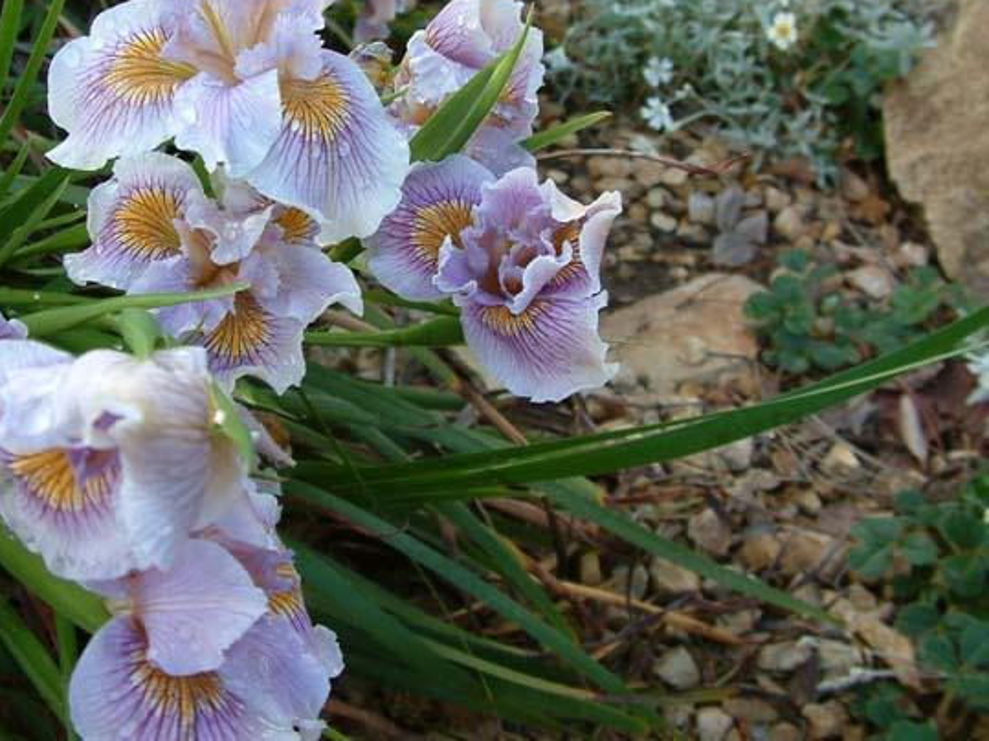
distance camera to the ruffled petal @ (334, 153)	48.6 cm
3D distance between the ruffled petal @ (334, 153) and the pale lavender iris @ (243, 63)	3.1 cm
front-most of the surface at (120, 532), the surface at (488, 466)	the surface at (120, 532)
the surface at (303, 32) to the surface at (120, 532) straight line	13.8 cm
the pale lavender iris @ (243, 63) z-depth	49.0 cm
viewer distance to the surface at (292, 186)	48.3 cm
